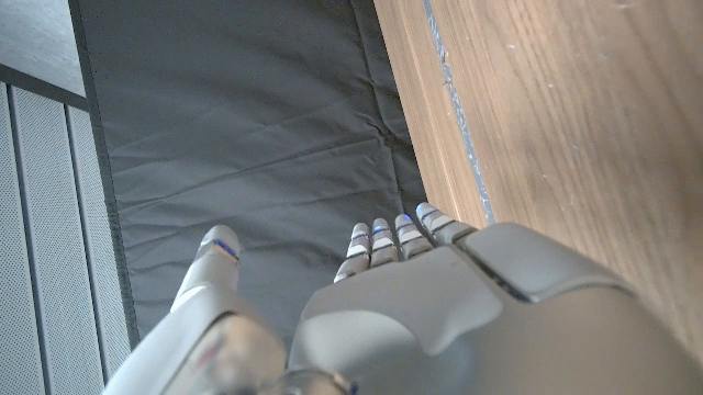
Operator: Taking depth into account, what's the distance between the spot at pixel (456, 210) and the spot at pixel (62, 257)?
A. 1546mm B. 948mm
Robot: A
Operator: How much distance lies between the spot at pixel (133, 262) and the spot at pixel (519, 213), point to point?
A. 4176mm B. 9155mm C. 869mm D. 1905mm
Robot: C
Operator: Distance from camera: which is greater, the spot at pixel (519, 213) or the spot at pixel (133, 262)?
A. the spot at pixel (133, 262) B. the spot at pixel (519, 213)
Robot: A
Operator: Does the spot at pixel (456, 210) lie farther from the camera than the spot at pixel (125, 289)?
A. No B. Yes
Robot: A
Operator: Give me the direct distance from the spot at pixel (605, 117) to the spot at pixel (125, 289).
A. 1834mm B. 482mm C. 247mm D. 940mm
Robot: D
